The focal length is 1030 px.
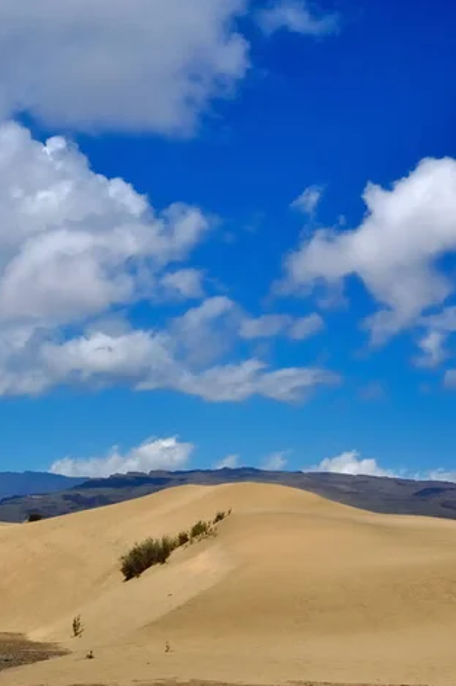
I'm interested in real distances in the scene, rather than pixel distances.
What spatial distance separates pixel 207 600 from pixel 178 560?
8.63 meters

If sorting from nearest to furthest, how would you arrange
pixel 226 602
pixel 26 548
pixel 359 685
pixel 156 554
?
1. pixel 359 685
2. pixel 226 602
3. pixel 156 554
4. pixel 26 548

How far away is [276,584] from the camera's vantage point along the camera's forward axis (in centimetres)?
2733

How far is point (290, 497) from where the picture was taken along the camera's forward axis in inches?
1898

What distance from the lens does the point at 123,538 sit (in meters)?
44.9

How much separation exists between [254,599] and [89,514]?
25889 mm

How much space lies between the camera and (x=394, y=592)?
25.7 meters

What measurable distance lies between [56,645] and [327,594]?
765 centimetres

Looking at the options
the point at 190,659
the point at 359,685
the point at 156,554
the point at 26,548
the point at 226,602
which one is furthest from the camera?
the point at 26,548

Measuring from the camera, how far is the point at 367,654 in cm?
2146

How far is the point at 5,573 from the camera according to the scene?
4357 cm

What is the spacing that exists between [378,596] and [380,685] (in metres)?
7.22

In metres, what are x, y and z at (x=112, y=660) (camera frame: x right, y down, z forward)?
(-2.46, 6.78, 21.91)

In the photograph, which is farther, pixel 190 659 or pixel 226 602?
pixel 226 602

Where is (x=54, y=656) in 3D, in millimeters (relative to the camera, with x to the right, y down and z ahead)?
(-4187, 7574, 24806)

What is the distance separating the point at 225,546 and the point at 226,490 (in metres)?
14.7

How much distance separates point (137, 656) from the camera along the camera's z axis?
22.3 meters

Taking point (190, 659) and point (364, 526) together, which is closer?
point (190, 659)

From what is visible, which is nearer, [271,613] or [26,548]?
[271,613]

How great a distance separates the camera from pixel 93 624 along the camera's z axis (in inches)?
1188

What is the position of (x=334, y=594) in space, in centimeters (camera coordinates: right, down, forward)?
(271, 643, 2617)

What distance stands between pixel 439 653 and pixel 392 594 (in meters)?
4.31

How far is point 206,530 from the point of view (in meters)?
37.8
